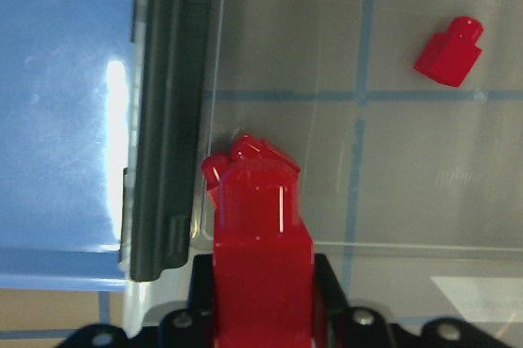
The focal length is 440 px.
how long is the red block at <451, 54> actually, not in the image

Approximately 6.0 cm

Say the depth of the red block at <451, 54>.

Approximately 36.9 cm

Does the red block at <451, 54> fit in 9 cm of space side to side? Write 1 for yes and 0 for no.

1

